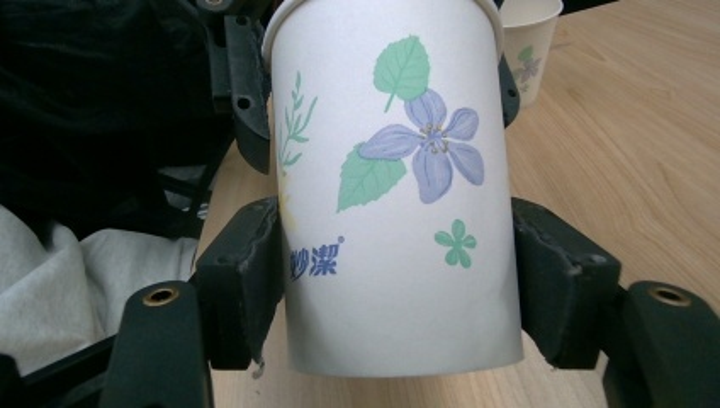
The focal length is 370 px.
Looking through the camera, the spot at pixel <634, 192> is about 0.246 metres away.
The printed wall at <399, 211> sits 0.071 metres from the camera.
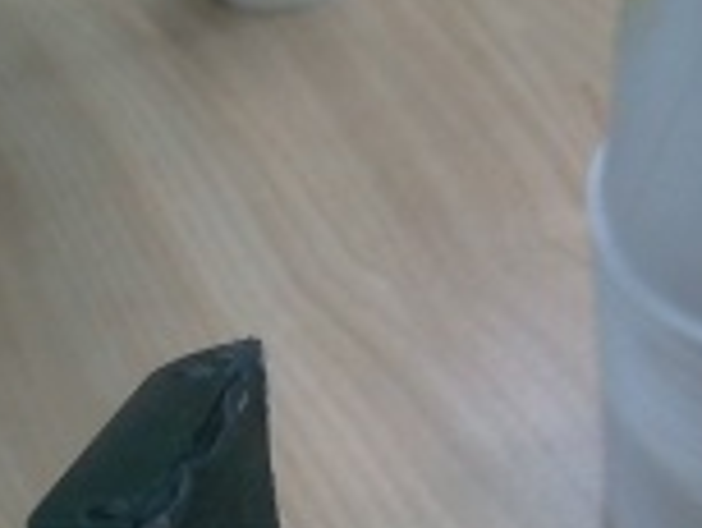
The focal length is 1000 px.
Looking through the camera, the spot at pixel <447, 218> is about 0.307 metres away.
The spot at pixel <48, 16> sits 0.433 metres from the camera.
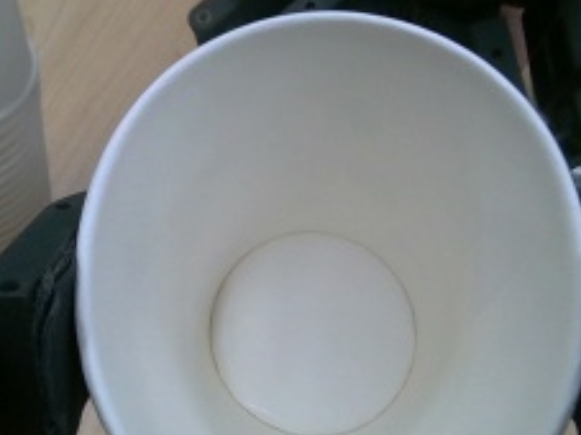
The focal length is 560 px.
Looking through the camera, the cup at <321, 167> is about 0.112 metres away.
The spot at pixel <275, 367> sits 0.121 metres from the camera.
